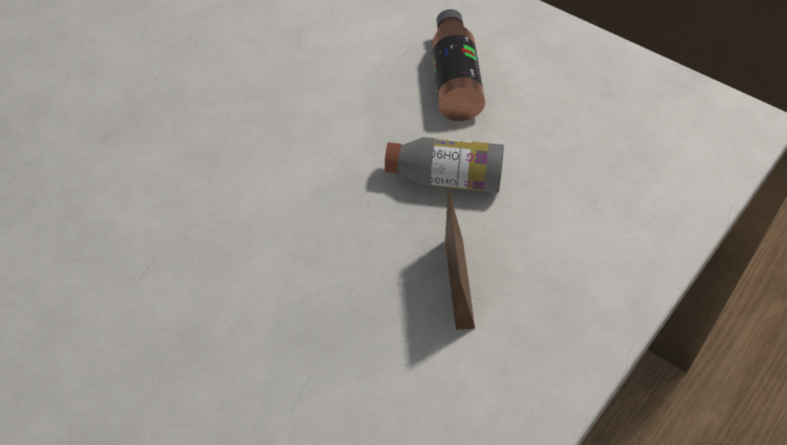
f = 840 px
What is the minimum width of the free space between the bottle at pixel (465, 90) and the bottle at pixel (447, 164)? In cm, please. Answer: 5.4 centimetres
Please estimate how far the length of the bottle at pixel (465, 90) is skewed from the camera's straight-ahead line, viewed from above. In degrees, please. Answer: 2 deg
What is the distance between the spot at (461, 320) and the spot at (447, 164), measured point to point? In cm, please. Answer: 16.0 centimetres
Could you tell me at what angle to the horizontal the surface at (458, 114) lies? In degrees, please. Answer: 90 deg
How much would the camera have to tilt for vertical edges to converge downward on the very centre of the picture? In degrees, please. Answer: 38 deg
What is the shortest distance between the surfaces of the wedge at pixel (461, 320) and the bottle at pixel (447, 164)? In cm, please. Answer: 5.1 centimetres
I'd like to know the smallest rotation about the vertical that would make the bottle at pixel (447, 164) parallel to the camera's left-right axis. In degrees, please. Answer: 8 deg
